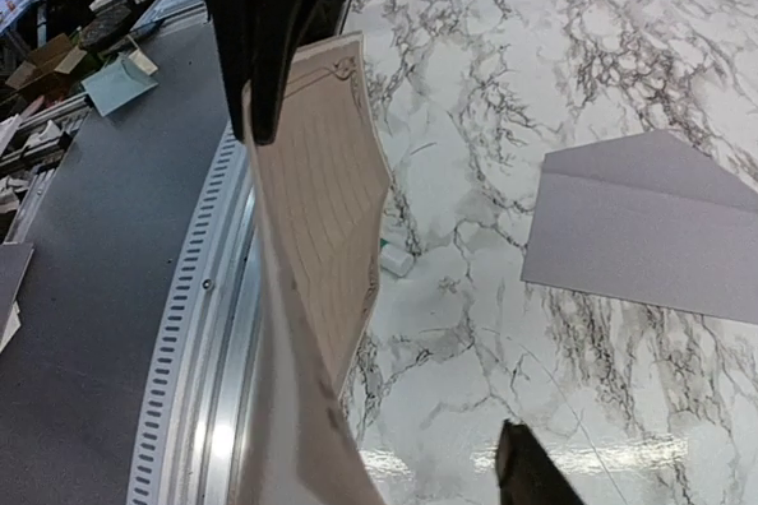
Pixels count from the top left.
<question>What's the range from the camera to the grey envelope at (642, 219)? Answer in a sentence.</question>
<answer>That's 13.3 in.</answer>
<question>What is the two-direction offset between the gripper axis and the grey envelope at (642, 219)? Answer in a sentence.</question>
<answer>It's 8.3 in to the right and 1.9 in down.</answer>
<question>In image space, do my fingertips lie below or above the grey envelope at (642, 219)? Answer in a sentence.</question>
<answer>The fingertips appear below the grey envelope at (642, 219) in the picture.</answer>
